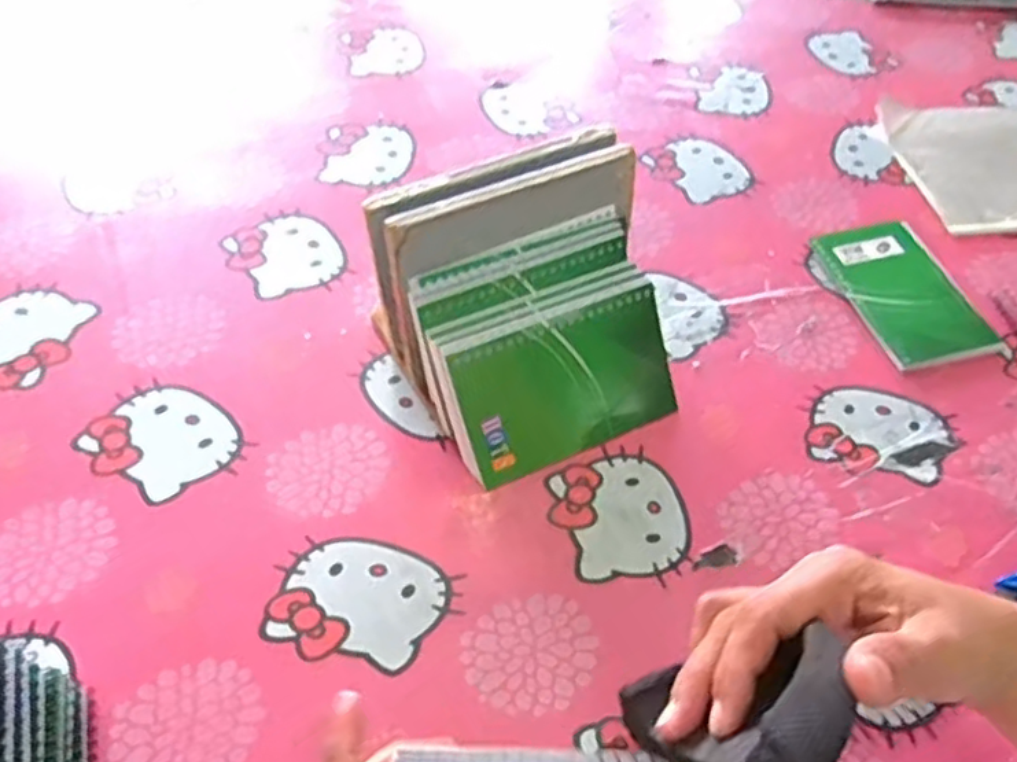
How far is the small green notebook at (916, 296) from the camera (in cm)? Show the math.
Edge pixels: (810, 242), (1001, 350)
Actual span: about 15.3 cm
Apparent span = sqrt((1001 - 810)^2 + (350 - 242)^2) = 219 px
Focal length: about 820 px
Depth = focal length * actual span / apparent span = 820 * 15.3 / 219 = 57.3 cm
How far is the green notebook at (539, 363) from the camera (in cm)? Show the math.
Edge pixels: (445, 413), (661, 331)
Actual span: about 13.2 cm
Apparent span = sqrt((661 - 445)^2 + (413 - 331)^2) = 231 px
Depth = focal length * actual span / apparent span = 820 * 13.2 / 231 = 46.9 cm
